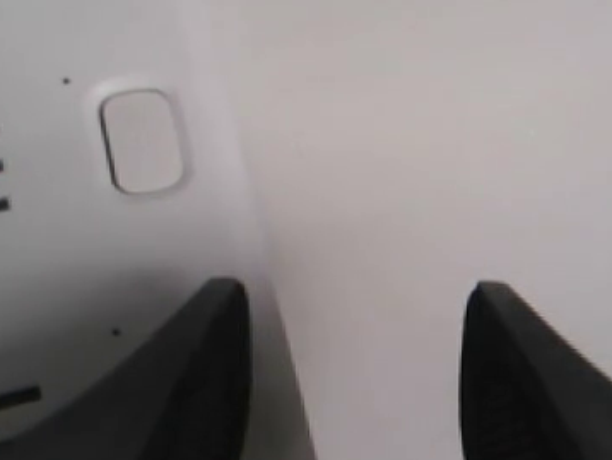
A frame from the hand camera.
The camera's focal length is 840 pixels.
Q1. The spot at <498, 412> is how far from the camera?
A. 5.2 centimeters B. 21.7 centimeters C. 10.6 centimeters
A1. C.

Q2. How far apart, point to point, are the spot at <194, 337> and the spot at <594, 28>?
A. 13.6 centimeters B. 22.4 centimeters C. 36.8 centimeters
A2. A.

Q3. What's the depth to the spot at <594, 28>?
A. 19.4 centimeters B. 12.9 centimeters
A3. A.

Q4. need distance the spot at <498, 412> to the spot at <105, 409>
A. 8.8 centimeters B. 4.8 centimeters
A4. B.

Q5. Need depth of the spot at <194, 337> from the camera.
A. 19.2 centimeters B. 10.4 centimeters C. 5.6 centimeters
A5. B.

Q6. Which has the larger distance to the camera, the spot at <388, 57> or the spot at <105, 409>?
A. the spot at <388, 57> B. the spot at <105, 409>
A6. A.

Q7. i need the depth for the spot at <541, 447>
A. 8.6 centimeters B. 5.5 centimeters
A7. A.

